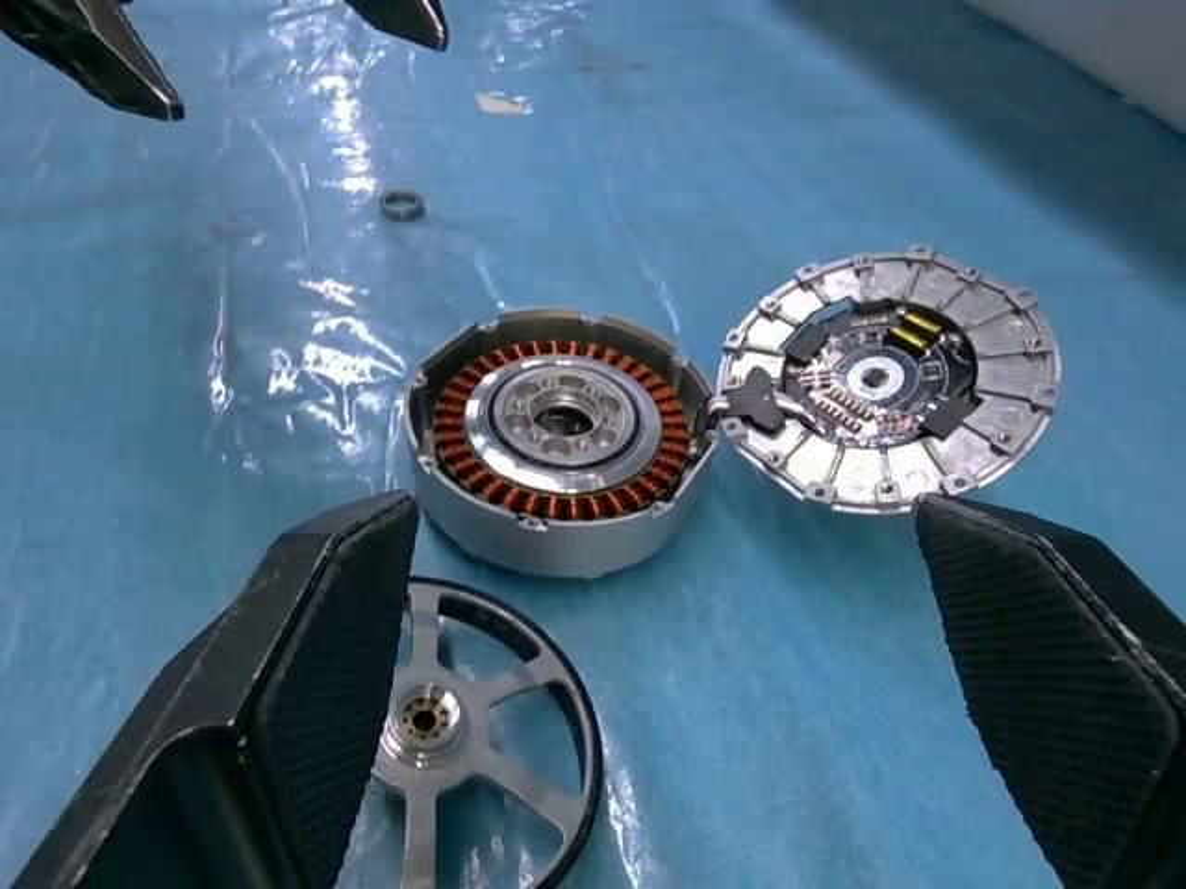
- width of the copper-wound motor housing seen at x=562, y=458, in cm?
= 8.8
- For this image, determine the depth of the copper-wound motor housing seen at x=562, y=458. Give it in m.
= 0.203
